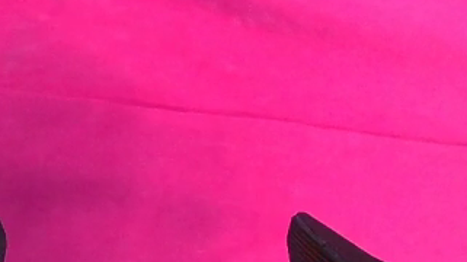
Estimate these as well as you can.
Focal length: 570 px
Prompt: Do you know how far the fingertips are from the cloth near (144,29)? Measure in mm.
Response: 92 mm

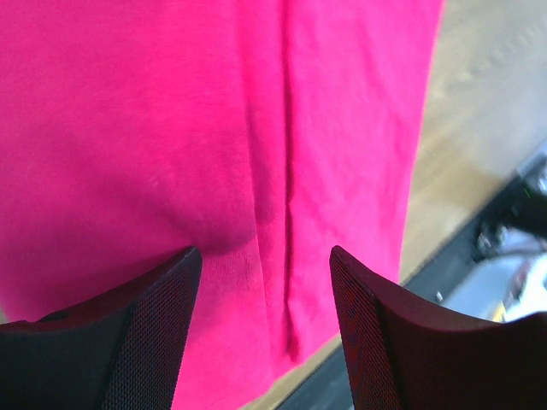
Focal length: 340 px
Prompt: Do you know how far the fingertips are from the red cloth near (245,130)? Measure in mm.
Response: 53 mm

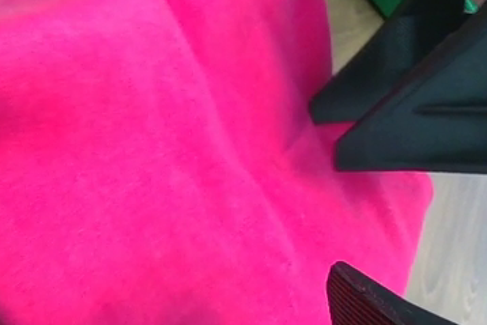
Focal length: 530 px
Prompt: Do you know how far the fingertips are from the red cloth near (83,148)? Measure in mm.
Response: 43 mm

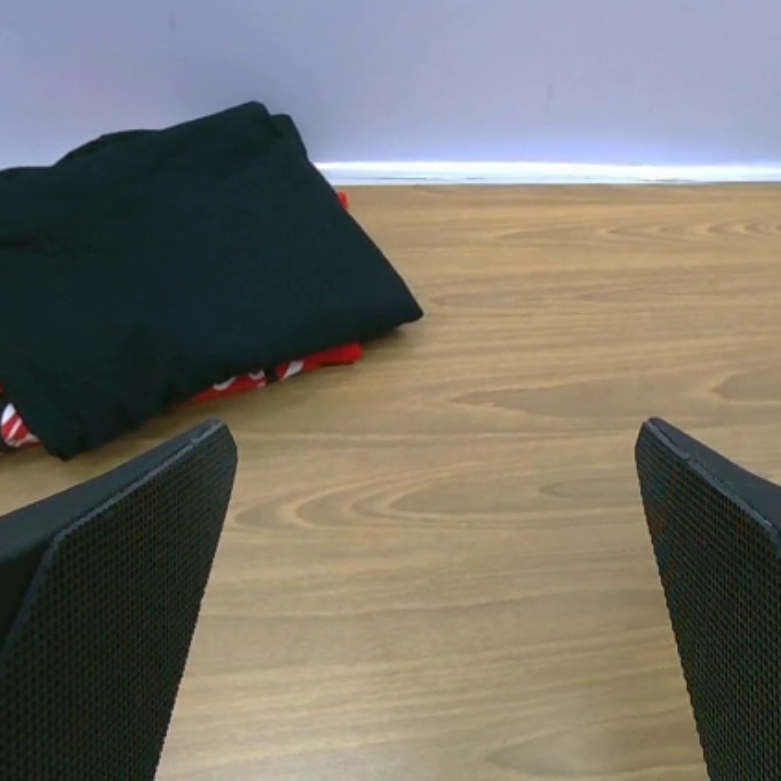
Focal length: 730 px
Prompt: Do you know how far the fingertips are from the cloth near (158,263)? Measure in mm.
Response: 391 mm

